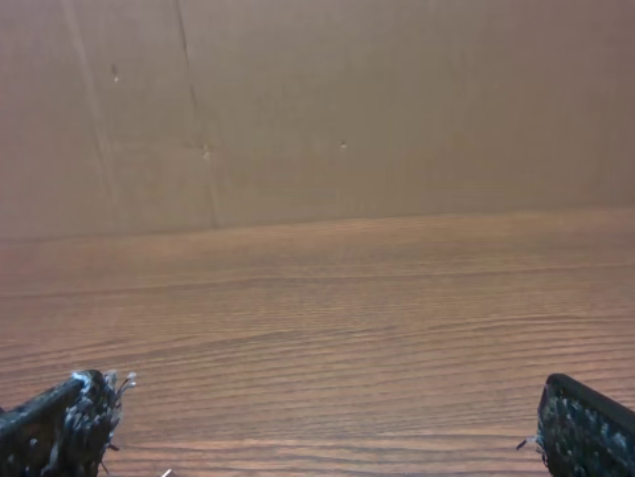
1. Find the distance between the point at (x=199, y=302) and the camera. Give it in inches. Leave out the unit.
18.5
2. i need the depth for the point at (x=594, y=243)
Give it in inches. Leave out the unit.
20.2
3. how far the point at (x=233, y=166) from the point at (x=91, y=139)
Give it in inches. Leave out the unit.
7.8
4. Which is more close to camera, the point at (x=431, y=428) or the point at (x=233, y=166)?
point at (x=431, y=428)
5. Would you say the point at (x=146, y=298) sits under 10 inches away from the camera?
no
6. What is the direct line distance between the point at (x=431, y=428) and the point at (x=627, y=252), in inches? Leave out the unit.
14.2
